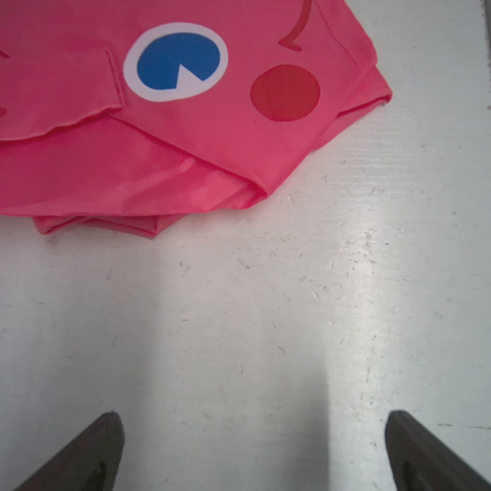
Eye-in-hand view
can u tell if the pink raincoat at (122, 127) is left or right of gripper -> left
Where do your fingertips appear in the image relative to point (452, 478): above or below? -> above
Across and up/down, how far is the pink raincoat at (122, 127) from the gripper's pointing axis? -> left: 5.5 cm / up: 7.9 cm
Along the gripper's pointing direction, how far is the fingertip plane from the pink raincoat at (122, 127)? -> approximately 9.0 cm
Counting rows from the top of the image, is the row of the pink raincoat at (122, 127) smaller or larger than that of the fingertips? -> smaller
